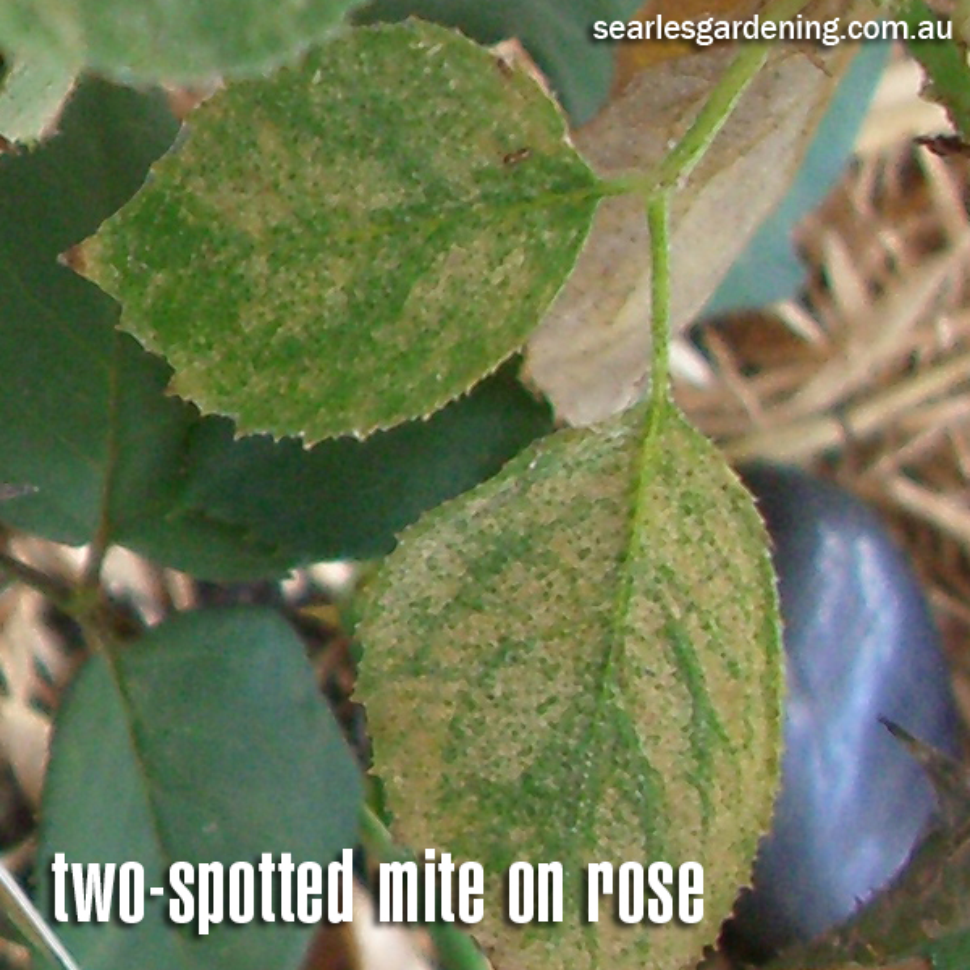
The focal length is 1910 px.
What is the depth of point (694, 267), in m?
0.189
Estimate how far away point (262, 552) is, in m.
0.200
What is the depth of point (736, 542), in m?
0.158
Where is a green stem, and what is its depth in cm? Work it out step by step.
Location: (660, 298)
Edge pixels: (660, 193), (660, 408)
Span in pixels = 408 − 193 = 215 px
Physical span ≈ 1.7 cm
Depth = focal length × physical span / span in pixels = 1910 × 1.7 / 215 = 15.1 cm
